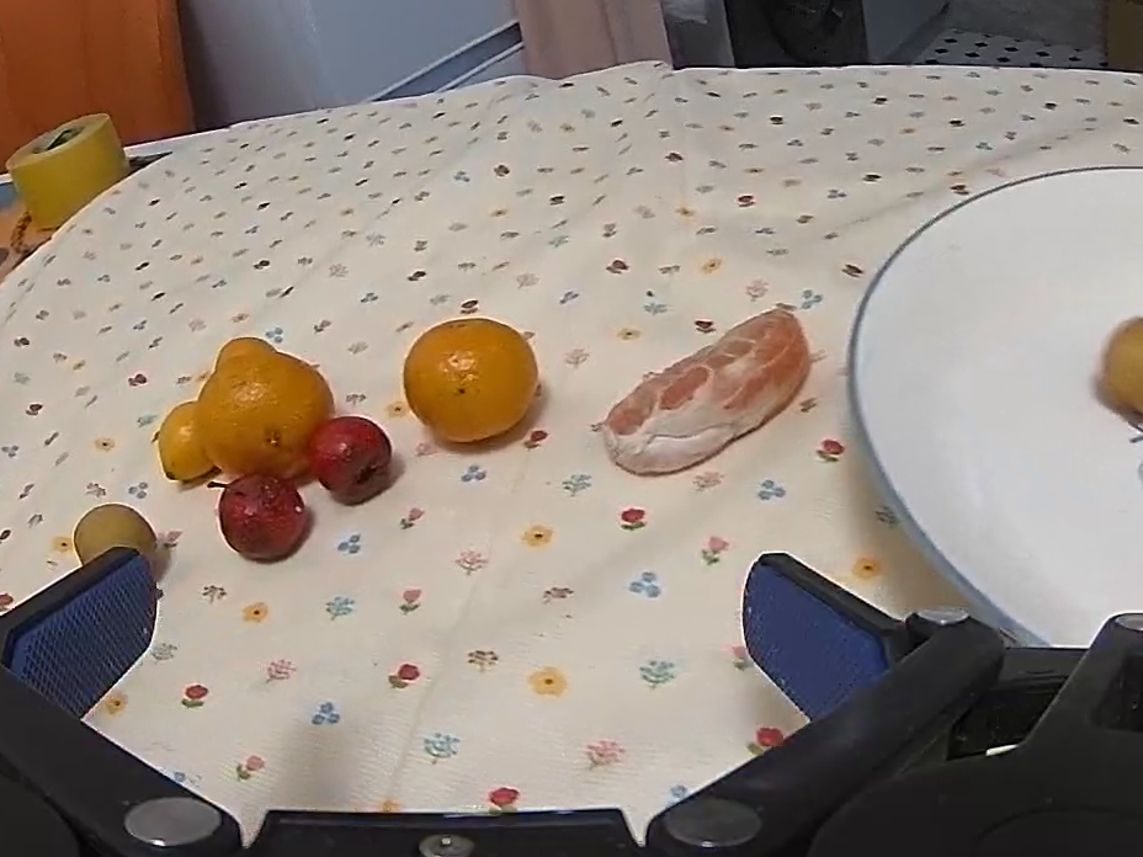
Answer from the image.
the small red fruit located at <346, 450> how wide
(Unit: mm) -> approx. 24 millimeters
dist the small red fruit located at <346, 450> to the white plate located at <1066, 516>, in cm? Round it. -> approx. 20 centimeters
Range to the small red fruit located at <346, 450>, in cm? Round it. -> approx. 26 centimeters
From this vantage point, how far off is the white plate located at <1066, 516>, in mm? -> approx. 187 millimeters
